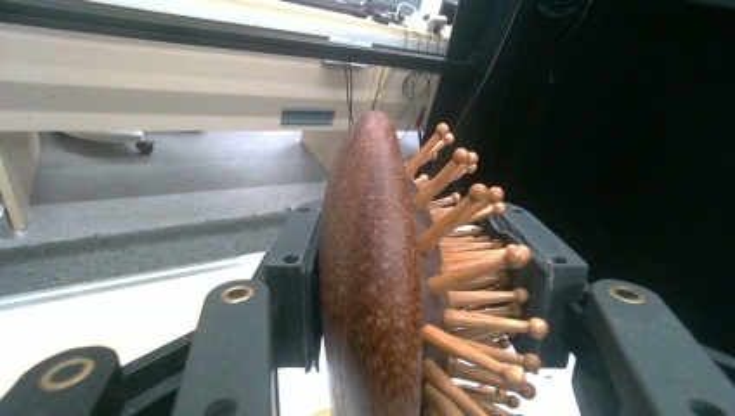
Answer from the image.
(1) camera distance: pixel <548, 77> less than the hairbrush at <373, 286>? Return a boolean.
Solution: false
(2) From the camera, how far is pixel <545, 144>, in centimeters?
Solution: around 133.1 cm
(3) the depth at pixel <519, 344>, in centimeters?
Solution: around 8.8 cm
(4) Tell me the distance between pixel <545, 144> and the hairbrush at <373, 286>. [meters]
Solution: around 1.429 m
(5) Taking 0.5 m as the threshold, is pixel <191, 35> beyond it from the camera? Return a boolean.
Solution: true
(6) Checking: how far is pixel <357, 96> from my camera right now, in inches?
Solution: around 57.9 in
